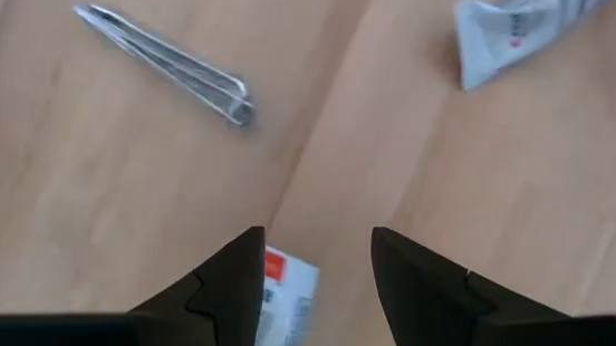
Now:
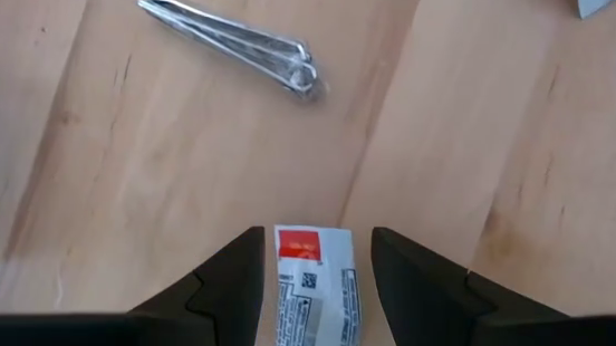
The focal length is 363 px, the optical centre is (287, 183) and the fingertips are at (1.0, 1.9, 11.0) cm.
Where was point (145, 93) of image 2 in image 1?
[76, 102]
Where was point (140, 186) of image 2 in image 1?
[66, 195]
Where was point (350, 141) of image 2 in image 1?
[277, 171]
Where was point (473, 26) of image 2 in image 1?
[386, 84]
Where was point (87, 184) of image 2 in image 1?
[4, 188]
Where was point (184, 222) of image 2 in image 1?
[113, 234]
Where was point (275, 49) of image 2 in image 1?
[216, 83]
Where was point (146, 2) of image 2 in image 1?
[85, 12]
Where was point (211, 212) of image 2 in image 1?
[142, 226]
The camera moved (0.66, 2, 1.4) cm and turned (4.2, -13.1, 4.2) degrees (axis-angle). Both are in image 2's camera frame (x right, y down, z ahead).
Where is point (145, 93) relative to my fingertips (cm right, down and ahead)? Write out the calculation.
Match in image 1: (76, 102)
Lens distortion: small
With the camera's turn undone = (76, 102) rotated by (-4.2, 13.1, -4.2) degrees = (173, 147)
Shift in y = 147 - 93 = 54 px
Pixels from centre = 147 - 183 = -36 px
Depth = (focal length * move down - pixels from centre * move ahead) / shift = (363 * 2 - (-36) * 1.4) / 54 = (726 - (-50.4)) / 54 = 776.4 / 54 = 14.4 cm
Right of the camera = (x - centre x) * depth / focal length = (145 - 287) * 14.4 / 363 = -5.6 cm
Down from the camera = (y - centre y) * depth / focal length = (93 - 183) * 14.4 / 363 = -3.6 cm
Offset = (right, down, depth) - fingertips = (-5.6, -3.6, 14.4) - (1.0, 1.9, 11.0) = (-6.6, -5.5, 3.4) cm
Between the fingers? no
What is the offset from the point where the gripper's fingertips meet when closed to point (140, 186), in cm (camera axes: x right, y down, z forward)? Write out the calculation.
Match in image 1: (66, 195)
Lens distortion: small
With the camera's turn undone = (66, 195) rotated by (-4.2, 13.1, -4.2) degrees = (169, 231)
Shift in y = 231 - 186 = 45 px
Pixels from centre = 231 - 183 = 48 px
Depth = (focal length * move down - pixels from centre * move ahead) / shift = (363 * 2 - 48 * 1.4) / 45 = (726 - 67.2) / 45 = 658.8 / 45 = 14.6 cm
Right of the camera = (x - centre x) * depth / focal length = (140 - 287) * 14.6 / 363 = -5.9 cm
Down from the camera = (y - centre y) * depth / focal length = (186 - 183) * 14.6 / 363 = 0.1 cm
Offset = (right, down, depth) - fingertips = (-5.9, 0.1, 14.6) - (1.0, 1.9, 11.0) = (-6.9, -1.8, 3.6) cm
Between the fingers? no
